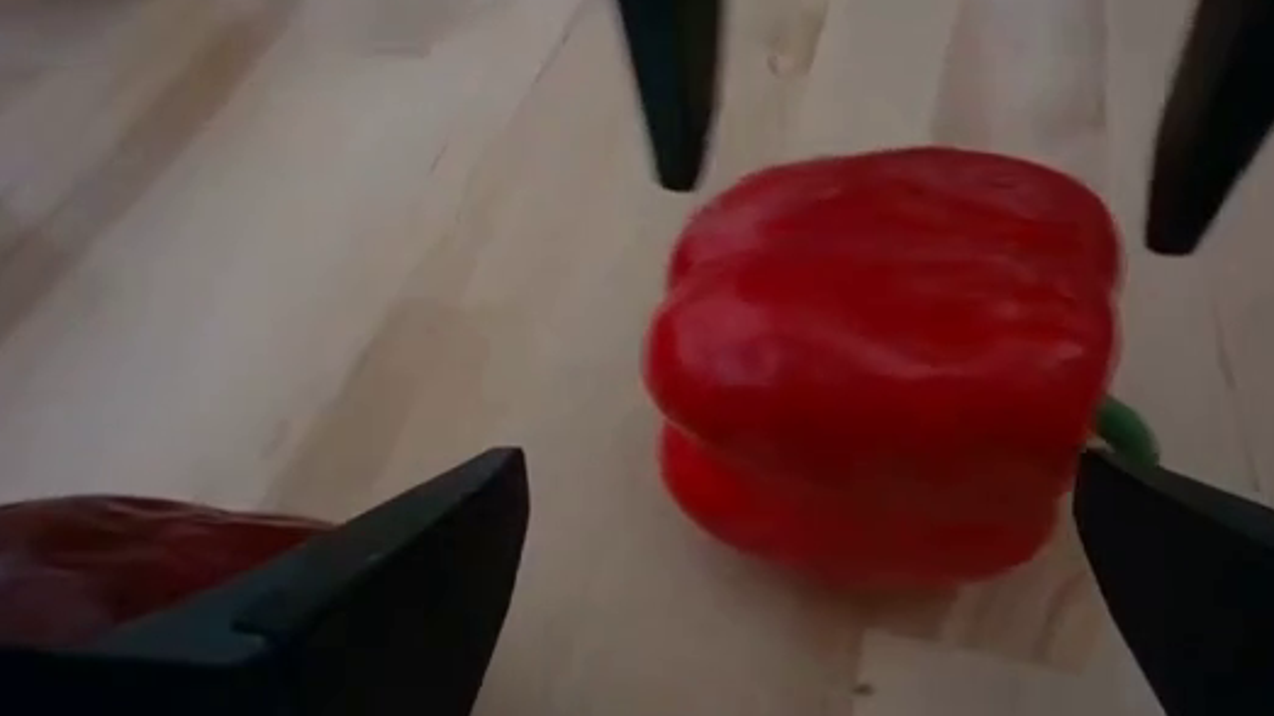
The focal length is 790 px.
Measured across, the pepper comes to 7.2 cm.
From the lens, the pepper is about 11.6 cm away.
